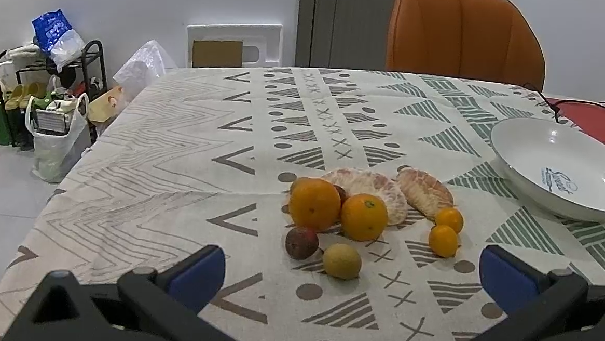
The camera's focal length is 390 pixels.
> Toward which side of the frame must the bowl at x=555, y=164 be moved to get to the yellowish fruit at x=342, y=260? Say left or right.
left
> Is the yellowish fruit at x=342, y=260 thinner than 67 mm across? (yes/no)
yes
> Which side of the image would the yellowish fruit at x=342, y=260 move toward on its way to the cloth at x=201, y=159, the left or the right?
left
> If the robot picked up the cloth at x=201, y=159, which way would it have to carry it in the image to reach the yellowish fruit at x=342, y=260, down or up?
down
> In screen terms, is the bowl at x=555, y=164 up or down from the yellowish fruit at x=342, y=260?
up
